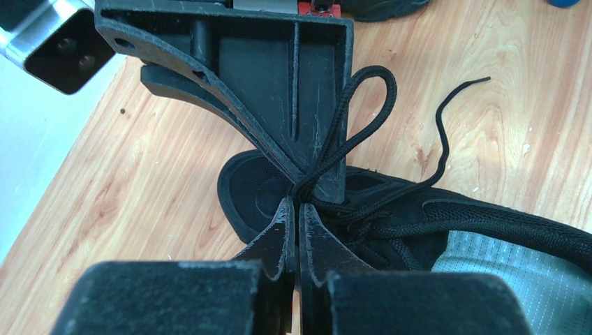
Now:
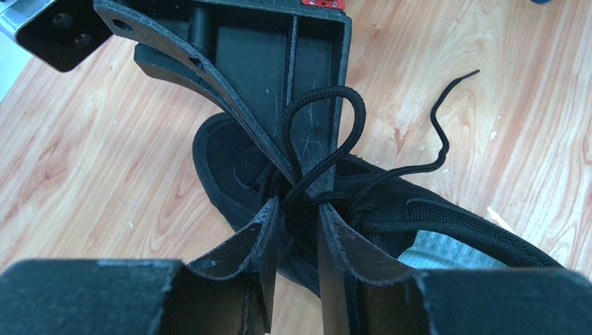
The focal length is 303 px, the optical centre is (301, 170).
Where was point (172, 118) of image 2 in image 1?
[205, 155]
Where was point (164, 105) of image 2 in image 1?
[198, 144]
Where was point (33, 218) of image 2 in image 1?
[89, 253]
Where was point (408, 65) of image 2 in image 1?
[427, 85]
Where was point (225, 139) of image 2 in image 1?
[247, 171]
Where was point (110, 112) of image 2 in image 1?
[153, 153]
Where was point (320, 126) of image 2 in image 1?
moved
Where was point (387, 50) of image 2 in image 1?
[404, 73]
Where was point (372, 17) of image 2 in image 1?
[387, 43]
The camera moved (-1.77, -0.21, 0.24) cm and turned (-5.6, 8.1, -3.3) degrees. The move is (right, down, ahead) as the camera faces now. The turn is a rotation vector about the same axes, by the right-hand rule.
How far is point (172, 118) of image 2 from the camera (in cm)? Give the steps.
In image 1: (205, 155)
Lens distortion: small
Without the rotation = (205, 155) rotated by (5.6, -8.1, 3.3) degrees = (156, 116)
Shift in x = 156 - 172 = -16 px
Pixels from centre = 156 - 301 = -145 px
Depth = (focal length × move right - pixels from centre × move ahead) / shift = (303 × (-1.77) - (-145) × 0.24) / (-16) = (-536.31 - (-34.8)) / (-16) = -501.51 / (-16) = 31.3 cm
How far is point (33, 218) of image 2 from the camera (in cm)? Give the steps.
In image 1: (89, 253)
Lens distortion: small
Without the rotation = (89, 253) rotated by (5.6, -8.1, 3.3) degrees = (19, 215)
Shift in x = 19 - 33 = -14 px
Pixels from centre = 19 - 301 = -282 px
Depth = (focal length × move right - pixels from centre × move ahead) / shift = (303 × (-1.77) - (-282) × 0.24) / (-14) = (-536.31 - (-67.68)) / (-14) = -468.63 / (-14) = 33.5 cm
